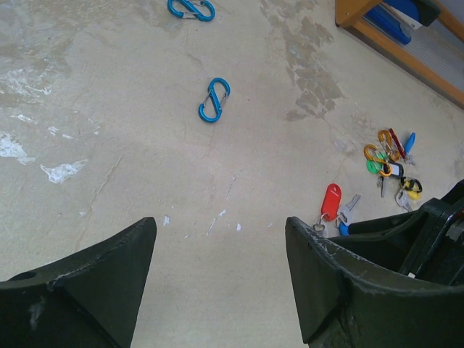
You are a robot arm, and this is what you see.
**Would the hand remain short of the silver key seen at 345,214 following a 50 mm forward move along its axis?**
Yes.

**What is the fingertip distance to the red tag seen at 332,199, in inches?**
I'd put it at 8.9 in.

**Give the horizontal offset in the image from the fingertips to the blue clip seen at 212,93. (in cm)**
It comes to 1.4 cm left.

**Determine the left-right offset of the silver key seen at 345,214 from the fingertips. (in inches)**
5.7 in right, roughly.

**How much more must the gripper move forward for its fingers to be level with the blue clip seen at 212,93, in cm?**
Around 16.8 cm to go.

